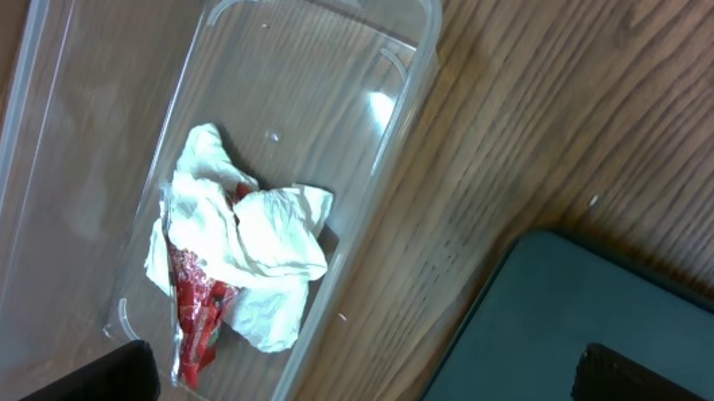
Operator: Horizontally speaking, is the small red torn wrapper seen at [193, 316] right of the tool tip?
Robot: No.
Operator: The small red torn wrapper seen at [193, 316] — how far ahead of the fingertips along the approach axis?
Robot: 15.3 cm ahead.
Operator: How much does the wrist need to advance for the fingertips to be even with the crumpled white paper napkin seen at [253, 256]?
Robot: The crumpled white paper napkin seen at [253, 256]: 15.5 cm.
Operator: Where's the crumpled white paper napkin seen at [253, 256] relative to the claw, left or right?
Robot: Left, I think.
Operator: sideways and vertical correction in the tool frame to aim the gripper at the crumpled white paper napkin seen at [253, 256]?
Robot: The sideways and vertical offset from the gripper's axis to the crumpled white paper napkin seen at [253, 256] is 6.7 cm to the left and 6.6 cm down.
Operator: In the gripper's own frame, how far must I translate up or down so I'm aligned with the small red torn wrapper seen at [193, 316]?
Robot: The up/down move of the end effector in its own frame that lines it up with the small red torn wrapper seen at [193, 316] is 11.1 cm down.
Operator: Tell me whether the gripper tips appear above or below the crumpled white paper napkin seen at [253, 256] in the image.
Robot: In the image, the gripper tips are below the crumpled white paper napkin seen at [253, 256].
